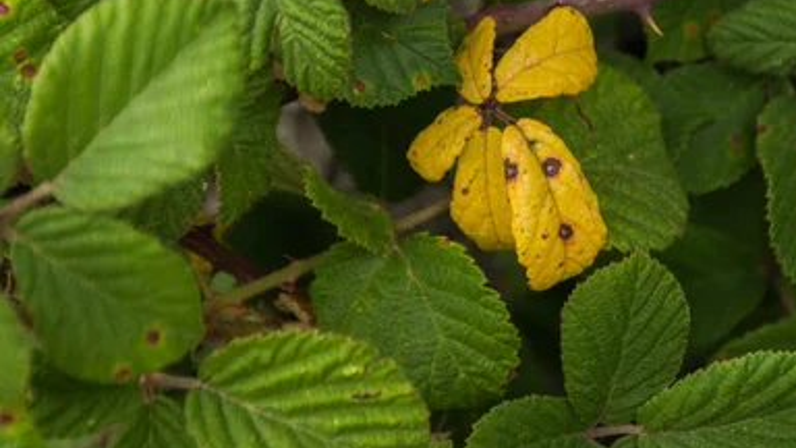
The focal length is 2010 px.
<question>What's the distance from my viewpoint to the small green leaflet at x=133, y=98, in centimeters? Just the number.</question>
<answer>40.1</answer>
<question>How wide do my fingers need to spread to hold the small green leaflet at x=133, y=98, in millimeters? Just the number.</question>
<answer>39</answer>
